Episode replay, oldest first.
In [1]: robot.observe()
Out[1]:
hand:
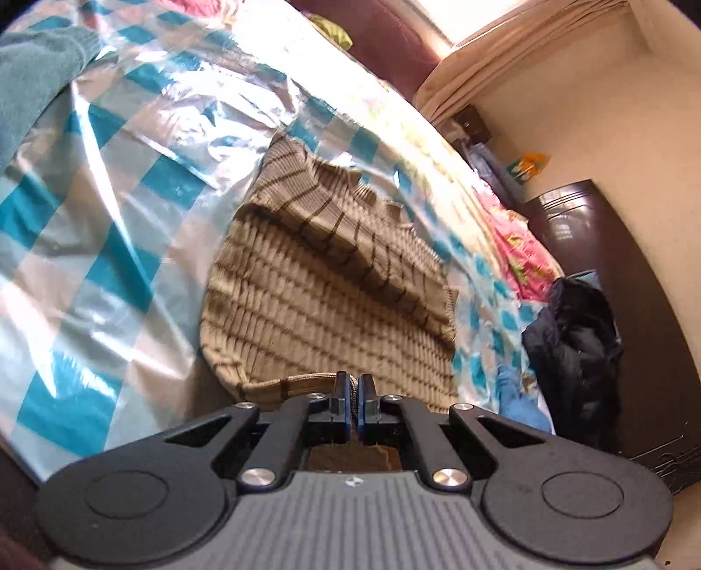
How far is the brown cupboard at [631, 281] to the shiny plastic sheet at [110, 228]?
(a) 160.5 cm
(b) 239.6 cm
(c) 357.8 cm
a
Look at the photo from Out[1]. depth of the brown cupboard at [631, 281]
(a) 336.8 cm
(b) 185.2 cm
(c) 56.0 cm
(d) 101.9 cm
d
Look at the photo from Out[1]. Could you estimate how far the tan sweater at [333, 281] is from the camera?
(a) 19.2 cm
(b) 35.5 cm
b
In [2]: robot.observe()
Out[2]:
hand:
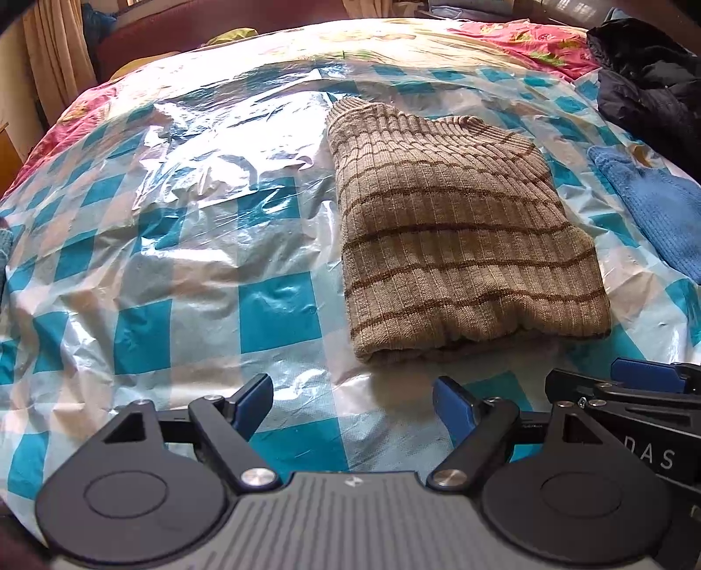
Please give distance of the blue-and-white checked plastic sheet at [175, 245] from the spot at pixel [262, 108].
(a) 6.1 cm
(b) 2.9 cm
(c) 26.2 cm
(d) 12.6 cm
c
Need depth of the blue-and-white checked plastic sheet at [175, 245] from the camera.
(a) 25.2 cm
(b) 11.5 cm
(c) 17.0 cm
a
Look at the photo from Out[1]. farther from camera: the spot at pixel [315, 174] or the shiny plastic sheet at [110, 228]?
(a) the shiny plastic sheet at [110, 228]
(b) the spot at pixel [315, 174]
b
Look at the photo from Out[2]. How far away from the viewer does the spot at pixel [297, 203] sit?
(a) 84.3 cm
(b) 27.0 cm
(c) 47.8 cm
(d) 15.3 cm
b
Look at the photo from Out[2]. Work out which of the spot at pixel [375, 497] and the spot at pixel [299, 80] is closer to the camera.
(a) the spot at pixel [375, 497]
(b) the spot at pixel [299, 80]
a
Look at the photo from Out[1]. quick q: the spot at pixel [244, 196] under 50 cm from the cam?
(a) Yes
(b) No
a
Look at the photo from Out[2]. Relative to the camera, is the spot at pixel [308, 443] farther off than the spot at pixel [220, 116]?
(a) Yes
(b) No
b
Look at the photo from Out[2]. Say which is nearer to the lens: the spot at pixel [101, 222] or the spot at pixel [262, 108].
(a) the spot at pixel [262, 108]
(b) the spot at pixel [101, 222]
b
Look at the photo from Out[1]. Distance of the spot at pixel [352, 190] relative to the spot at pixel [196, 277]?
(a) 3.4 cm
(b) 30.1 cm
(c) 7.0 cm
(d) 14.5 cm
b
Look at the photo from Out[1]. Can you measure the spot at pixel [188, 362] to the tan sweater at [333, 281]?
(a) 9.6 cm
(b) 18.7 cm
b
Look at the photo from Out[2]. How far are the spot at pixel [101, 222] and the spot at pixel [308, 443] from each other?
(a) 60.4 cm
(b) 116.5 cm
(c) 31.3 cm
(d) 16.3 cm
c
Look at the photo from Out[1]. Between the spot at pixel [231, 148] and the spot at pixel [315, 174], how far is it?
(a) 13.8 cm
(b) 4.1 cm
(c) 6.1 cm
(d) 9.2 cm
a
